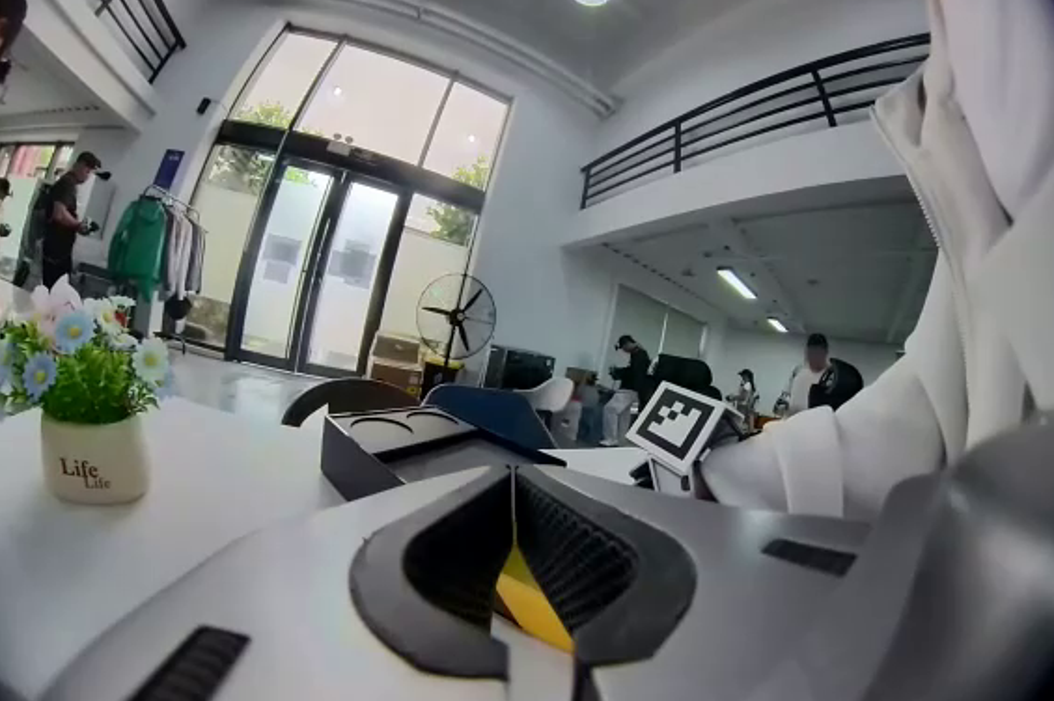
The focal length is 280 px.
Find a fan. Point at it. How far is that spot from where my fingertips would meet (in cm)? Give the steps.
Where the fingertips would meet: pixel (534, 457), depth ≈ 11.0 cm
Fan: pixel (457, 316), depth ≈ 248.1 cm
Forward = object depth - fingertip depth = 248.1 - 11.0 = 237.1 cm
Right of the fingertips ≈ -52.0 cm
Down from the fingertips ≈ -16.3 cm
Distance = √(forward² + right² + down²) = √(237.1² + (-52.0)² + (-16.3)²) = 243.3 cm
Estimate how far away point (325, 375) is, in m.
2.887
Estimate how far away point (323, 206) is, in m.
2.701
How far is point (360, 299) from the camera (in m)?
3.009
